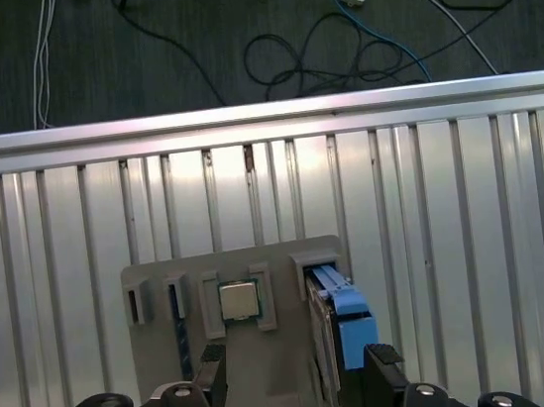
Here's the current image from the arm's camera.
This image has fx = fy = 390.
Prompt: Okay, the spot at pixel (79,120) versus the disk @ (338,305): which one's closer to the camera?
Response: the disk @ (338,305)

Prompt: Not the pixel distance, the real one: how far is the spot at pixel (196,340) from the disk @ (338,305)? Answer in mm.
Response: approximately 197 millimeters

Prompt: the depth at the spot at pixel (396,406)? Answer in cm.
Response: approximately 11.2 centimeters

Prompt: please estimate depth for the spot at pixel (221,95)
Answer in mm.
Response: approximately 1220 millimeters

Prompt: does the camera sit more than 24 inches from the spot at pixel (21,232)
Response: nope

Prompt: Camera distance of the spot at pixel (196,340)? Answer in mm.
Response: approximately 362 millimeters

